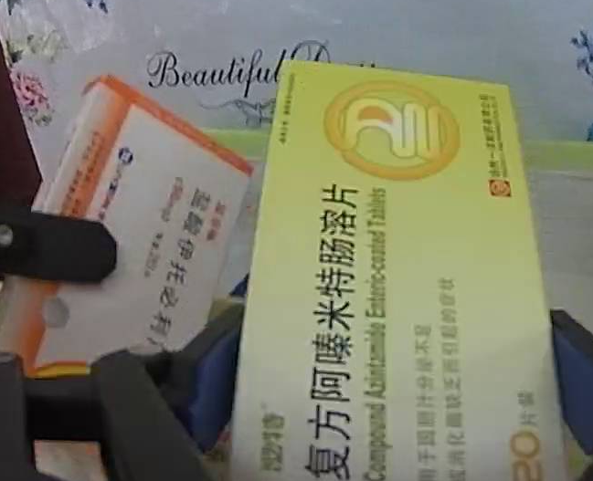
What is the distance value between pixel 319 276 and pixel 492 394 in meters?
0.040

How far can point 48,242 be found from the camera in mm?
176

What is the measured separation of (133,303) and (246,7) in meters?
0.251

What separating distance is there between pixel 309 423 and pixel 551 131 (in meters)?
0.294

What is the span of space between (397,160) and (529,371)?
0.057 m

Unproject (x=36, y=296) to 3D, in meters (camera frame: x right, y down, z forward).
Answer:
(-0.078, 0.018, 0.192)

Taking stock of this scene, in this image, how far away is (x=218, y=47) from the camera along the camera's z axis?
1.414 feet

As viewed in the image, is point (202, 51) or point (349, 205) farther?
point (202, 51)

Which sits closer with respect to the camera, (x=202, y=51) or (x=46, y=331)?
(x=46, y=331)

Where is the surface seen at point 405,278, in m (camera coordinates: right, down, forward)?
(0.021, 0.008, 0.133)

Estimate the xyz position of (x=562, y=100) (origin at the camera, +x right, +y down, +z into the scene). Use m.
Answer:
(0.144, -0.075, 0.346)

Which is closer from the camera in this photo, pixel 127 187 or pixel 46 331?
pixel 46 331

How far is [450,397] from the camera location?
11.8cm

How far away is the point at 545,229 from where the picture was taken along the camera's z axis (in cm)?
37.3

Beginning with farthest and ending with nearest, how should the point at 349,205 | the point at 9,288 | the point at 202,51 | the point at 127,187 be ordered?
1. the point at 202,51
2. the point at 127,187
3. the point at 9,288
4. the point at 349,205

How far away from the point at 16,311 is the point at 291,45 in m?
0.269

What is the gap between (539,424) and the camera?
11.5 cm

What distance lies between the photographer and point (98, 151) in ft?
0.694

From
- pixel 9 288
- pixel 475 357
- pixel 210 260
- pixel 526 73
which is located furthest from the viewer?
pixel 526 73

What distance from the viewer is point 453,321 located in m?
0.127

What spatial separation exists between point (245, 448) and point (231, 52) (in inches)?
13.89

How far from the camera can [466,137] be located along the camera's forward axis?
0.155 metres

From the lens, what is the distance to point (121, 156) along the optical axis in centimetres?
21.7
